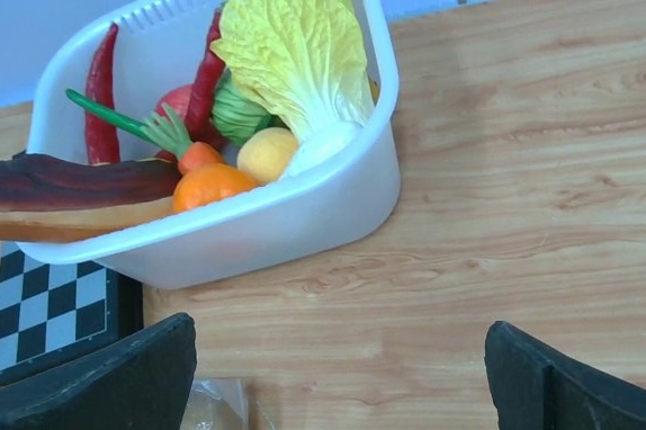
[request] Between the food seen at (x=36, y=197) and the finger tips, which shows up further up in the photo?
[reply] the food seen at (x=36, y=197)
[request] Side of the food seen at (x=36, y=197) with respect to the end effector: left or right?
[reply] left
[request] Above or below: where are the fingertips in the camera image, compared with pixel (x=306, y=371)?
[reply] above
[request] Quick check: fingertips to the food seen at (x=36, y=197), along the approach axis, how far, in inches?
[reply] 7.3
